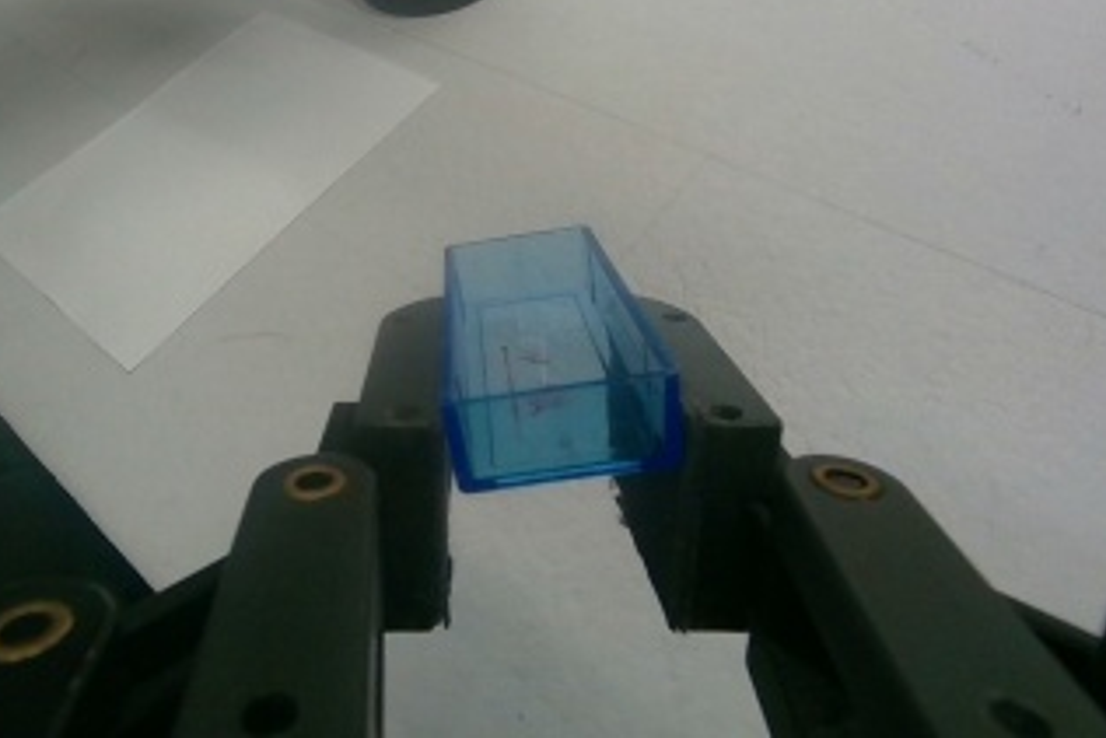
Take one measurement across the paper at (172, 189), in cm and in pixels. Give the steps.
Real size ≈ 14.6 cm
Opposite edges: (54, 299), (334, 40)
Size in pixels = √((334 − 54)² + (299 − 40)²) = 381 px
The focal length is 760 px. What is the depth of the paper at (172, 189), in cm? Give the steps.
Distance from the camera = focal length × real size / size in pixels = 760 × 14.6 / 381 = 29.1 cm
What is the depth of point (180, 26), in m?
0.334
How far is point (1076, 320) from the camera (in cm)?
19.0
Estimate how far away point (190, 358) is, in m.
0.231
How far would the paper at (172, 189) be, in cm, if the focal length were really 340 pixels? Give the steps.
Distance from the camera = focal length × real size / size in pixels = 340 × 14.6 / 381 = 13.0 cm
